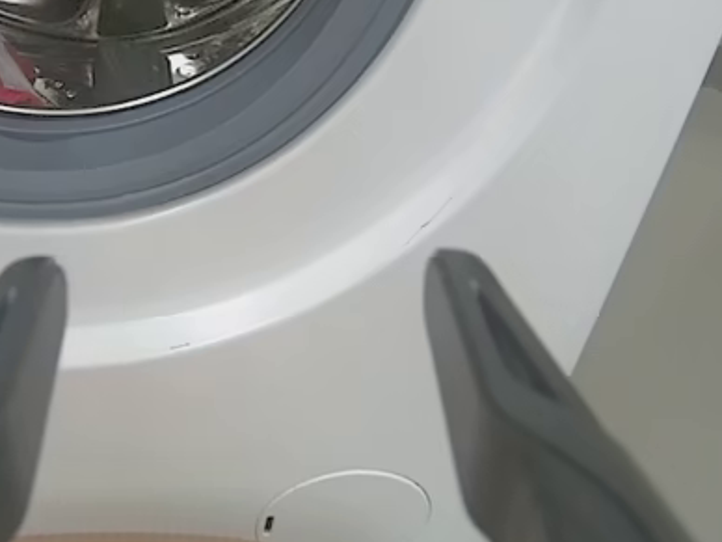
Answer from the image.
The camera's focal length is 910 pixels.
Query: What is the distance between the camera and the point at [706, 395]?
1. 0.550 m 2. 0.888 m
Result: 2
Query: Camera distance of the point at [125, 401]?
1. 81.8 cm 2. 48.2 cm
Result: 2
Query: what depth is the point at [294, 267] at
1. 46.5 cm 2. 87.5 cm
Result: 1
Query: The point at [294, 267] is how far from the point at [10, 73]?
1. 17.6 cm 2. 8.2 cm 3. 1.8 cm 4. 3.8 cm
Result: 1
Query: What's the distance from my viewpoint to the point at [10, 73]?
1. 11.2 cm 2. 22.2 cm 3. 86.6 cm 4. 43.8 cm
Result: 4
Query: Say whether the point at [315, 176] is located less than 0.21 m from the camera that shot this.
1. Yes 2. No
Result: 2
